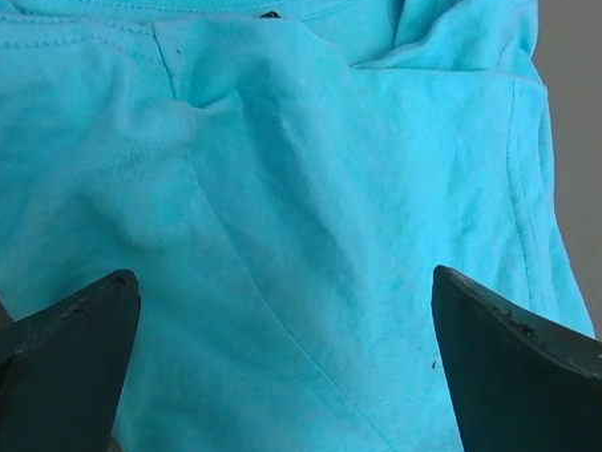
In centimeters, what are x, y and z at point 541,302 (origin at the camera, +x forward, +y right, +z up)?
(22.8, 10.4, -3.3)

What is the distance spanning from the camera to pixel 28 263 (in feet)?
0.44

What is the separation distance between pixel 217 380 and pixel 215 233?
0.144 feet

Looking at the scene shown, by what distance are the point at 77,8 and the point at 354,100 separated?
0.10 metres

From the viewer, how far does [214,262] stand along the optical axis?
15.8 centimetres

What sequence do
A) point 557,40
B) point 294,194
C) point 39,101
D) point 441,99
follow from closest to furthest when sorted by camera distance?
1. point 39,101
2. point 294,194
3. point 441,99
4. point 557,40

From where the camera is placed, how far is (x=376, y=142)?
0.646 ft

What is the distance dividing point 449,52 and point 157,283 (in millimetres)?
152

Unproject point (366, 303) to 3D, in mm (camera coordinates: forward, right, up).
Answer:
(183, 22, -27)

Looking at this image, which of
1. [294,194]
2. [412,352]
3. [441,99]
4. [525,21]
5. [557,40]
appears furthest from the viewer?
[557,40]

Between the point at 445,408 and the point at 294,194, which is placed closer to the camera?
the point at 294,194

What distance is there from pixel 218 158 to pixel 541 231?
15.5 cm

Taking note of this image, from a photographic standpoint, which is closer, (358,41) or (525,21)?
(358,41)

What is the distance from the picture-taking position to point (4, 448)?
7.8 centimetres

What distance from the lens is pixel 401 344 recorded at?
19.1 cm

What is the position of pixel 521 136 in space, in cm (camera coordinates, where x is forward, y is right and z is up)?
(23.3, 9.8, 4.0)

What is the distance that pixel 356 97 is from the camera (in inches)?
7.68

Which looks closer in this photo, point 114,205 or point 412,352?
point 114,205

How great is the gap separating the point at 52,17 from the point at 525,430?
0.486 feet

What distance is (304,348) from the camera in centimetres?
16.8

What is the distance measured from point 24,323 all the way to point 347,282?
105 mm

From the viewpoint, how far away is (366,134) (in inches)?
7.65

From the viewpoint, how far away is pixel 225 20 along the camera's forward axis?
0.532 feet
